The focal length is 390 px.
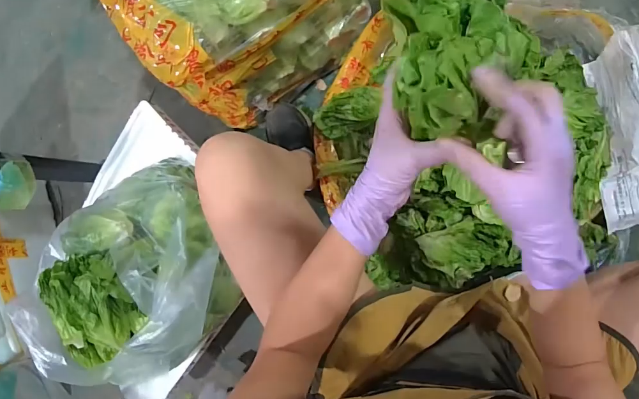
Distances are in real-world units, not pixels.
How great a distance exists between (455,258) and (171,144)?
1.976 feet

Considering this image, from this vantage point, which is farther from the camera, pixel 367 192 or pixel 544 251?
pixel 367 192

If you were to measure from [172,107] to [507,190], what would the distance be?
89.8 cm

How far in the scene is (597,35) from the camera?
591 mm

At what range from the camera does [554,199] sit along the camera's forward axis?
0.24m

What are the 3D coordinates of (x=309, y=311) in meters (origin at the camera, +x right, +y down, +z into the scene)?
(-0.013, 0.108, 0.371)

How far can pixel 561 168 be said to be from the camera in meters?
0.23

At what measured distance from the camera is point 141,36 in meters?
0.46

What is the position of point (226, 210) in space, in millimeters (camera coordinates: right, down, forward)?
(-96, 13, 398)

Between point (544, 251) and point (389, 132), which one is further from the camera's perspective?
point (389, 132)

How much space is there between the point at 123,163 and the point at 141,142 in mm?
79

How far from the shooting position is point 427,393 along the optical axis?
298 mm

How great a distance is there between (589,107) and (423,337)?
1.791 ft

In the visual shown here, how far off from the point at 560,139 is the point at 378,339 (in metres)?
0.32

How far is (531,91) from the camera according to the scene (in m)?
0.23

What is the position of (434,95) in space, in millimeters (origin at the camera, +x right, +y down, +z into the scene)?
(71, -65, 230)

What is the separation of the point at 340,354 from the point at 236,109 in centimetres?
51.0

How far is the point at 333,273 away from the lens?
1.207 feet

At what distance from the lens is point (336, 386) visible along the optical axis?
1.444 ft

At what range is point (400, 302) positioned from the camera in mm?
484
